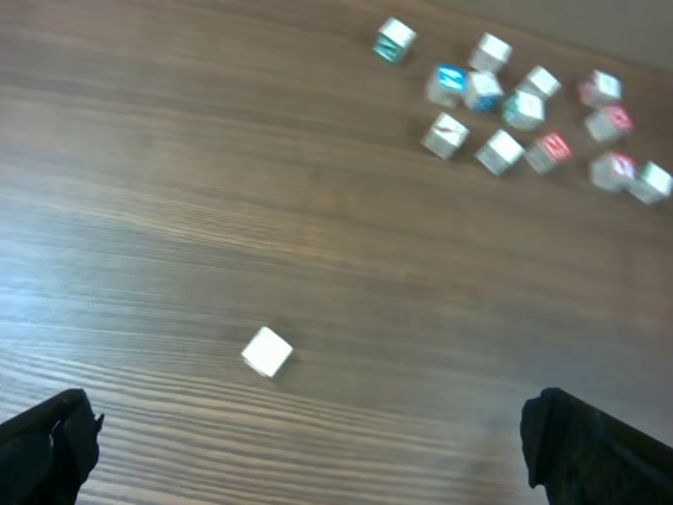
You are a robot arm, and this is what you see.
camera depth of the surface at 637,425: 46.9 cm
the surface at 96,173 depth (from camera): 41.2 cm
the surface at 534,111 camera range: 53.3 cm
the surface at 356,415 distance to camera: 40.2 cm
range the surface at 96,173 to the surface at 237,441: 27.3 cm
